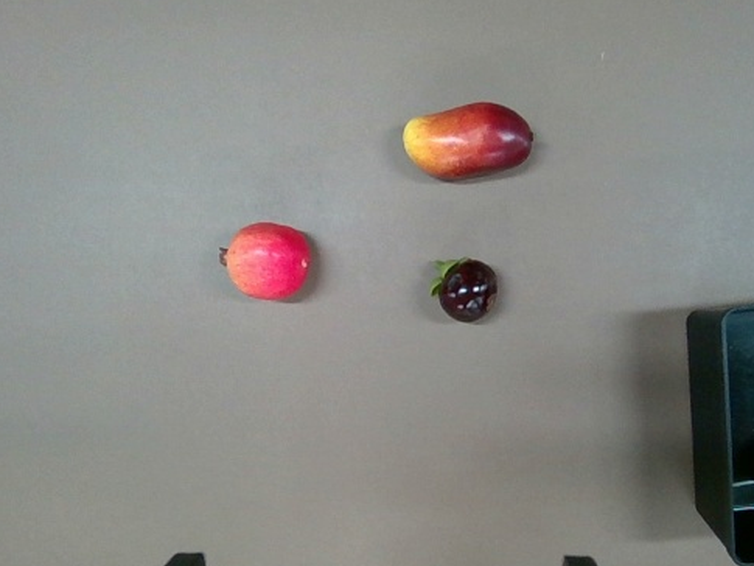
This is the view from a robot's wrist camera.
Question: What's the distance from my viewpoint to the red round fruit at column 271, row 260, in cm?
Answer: 56.6

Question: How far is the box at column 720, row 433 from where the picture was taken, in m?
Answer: 0.553

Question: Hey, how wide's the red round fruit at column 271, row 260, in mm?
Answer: 87

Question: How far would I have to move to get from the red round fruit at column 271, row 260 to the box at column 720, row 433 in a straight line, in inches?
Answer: 17.6

